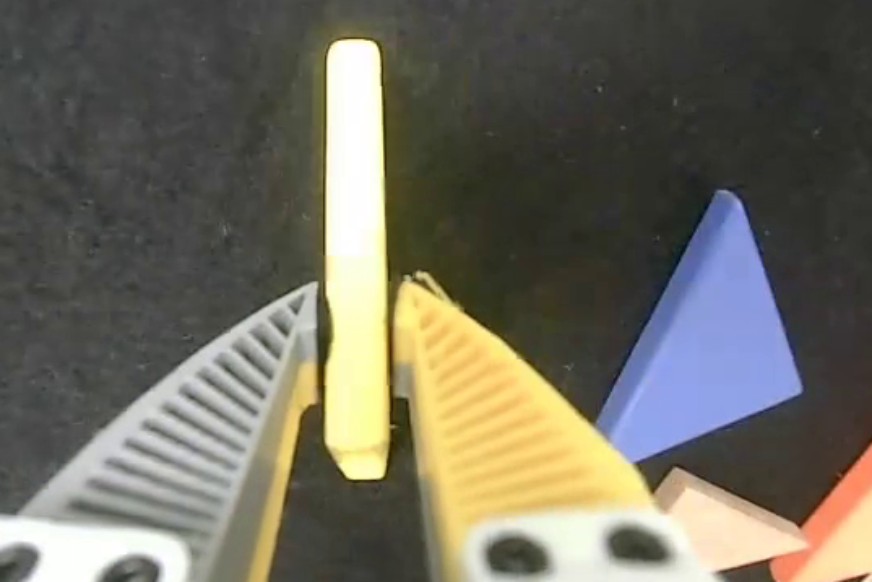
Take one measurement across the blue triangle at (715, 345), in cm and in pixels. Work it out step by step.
Actual span ≈ 3.0 cm
Edge pixels: (653, 312), (800, 390)
Span in the image = √((800 − 653)² + (390 − 312)²) = 166 px
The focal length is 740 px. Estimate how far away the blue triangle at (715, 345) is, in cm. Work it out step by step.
Distance = focal length × actual span / span in the image = 740 × 3.0 / 166 = 13.4 cm
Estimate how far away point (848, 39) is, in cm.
12.1
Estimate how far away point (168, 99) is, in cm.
12.4
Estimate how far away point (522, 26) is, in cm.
12.1
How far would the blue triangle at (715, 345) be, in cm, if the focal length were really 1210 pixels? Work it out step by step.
Distance = focal length × actual span / span in the image = 1210 × 3.0 / 166 = 21.9 cm
